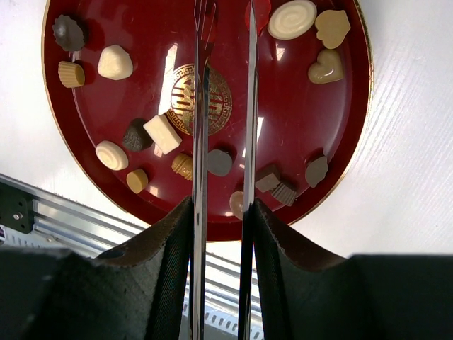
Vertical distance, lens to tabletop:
261 millimeters
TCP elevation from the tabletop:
137 millimeters
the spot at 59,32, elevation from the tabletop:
24 millimeters
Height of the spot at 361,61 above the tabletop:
22 millimeters
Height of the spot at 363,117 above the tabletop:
25 millimeters
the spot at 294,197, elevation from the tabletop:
19 millimeters
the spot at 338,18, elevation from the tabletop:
20 millimeters
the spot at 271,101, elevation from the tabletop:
0 millimeters
